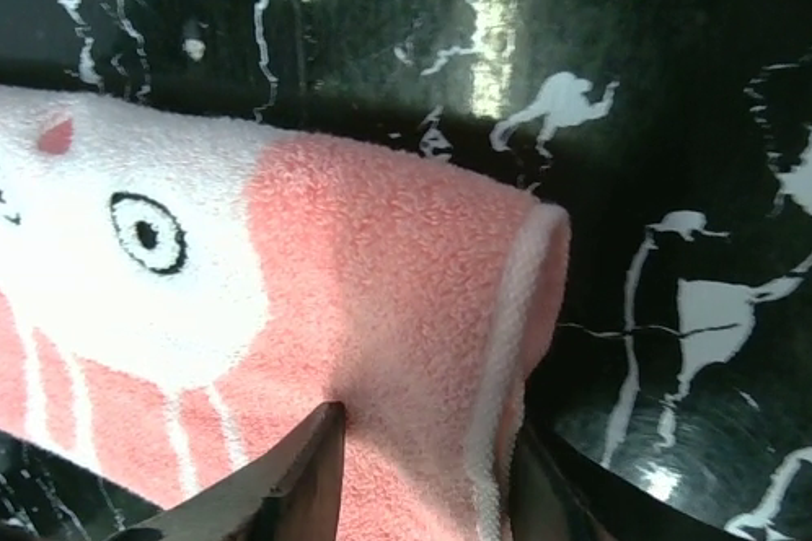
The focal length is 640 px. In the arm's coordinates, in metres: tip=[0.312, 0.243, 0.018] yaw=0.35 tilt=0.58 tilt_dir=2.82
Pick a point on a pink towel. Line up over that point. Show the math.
Pink towel: pixel (142, 287)
Going straight down, the gripper lands at: (422, 419)
Gap right in the image: about -0.067 m
Gap up in the image: about 0.027 m
Image right, in the arm's axes = (cos(yaw), sin(yaw)) = (cos(0.35), sin(0.35)) = (0.939, 0.343)
Image up, in the arm's axes = (-sin(yaw), cos(yaw)) = (-0.343, 0.939)
Move = gap right * image right + gap up * image up = -0.067 * (0.939, 0.343) + 0.027 * (-0.343, 0.939) = (-0.072, 0.002) m
Goal = tip + move = (0.312, 0.243) + (-0.072, 0.002) = (0.240, 0.245) m
Length of the move = sqrt((-0.072)^2 + 0.002^2) = 0.072 m
Already lined up (within 0.02 m)? 0.072 >= 0.02, so no
